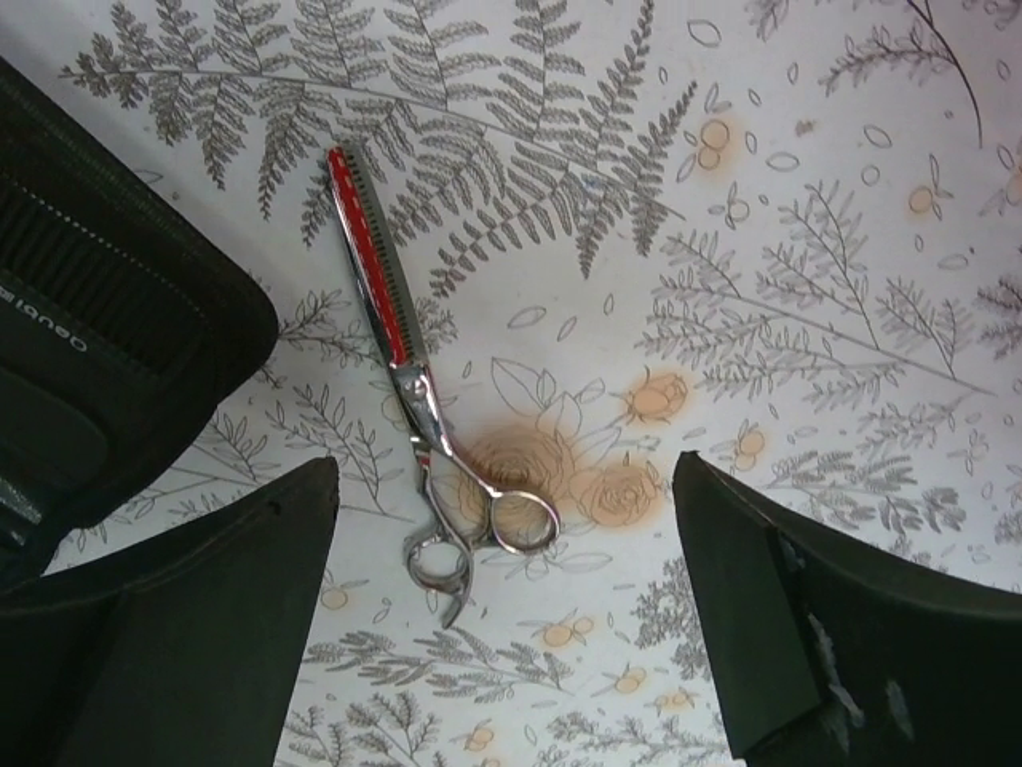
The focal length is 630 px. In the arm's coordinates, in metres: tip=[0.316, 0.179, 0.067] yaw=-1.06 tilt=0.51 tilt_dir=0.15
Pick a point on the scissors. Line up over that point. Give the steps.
Scissors: at (371, 248)
Spot straight below the gripper: (474, 386)
Offset right in the picture ≈ -0.028 m
Offset up in the picture ≈ 0.046 m
Picture right, in the arm's axes = (cos(yaw), sin(yaw)) = (cos(-1.06), sin(-1.06)) = (0.489, -0.872)
Picture up, in the arm's axes = (-sin(yaw), cos(yaw)) = (0.872, 0.489)
Move = offset right · picture right + offset up · picture up = -0.028 · (0.489, -0.872) + 0.046 · (0.872, 0.489) = (0.026, 0.047) m
Goal = tip + move = (0.316, 0.179) + (0.026, 0.047) = (0.342, 0.226) m
Distance to move = √(0.026² + 0.047²) = 0.054 m
Lined up before the move (within 0.02 m)? 0.054 ≥ 0.02, so no
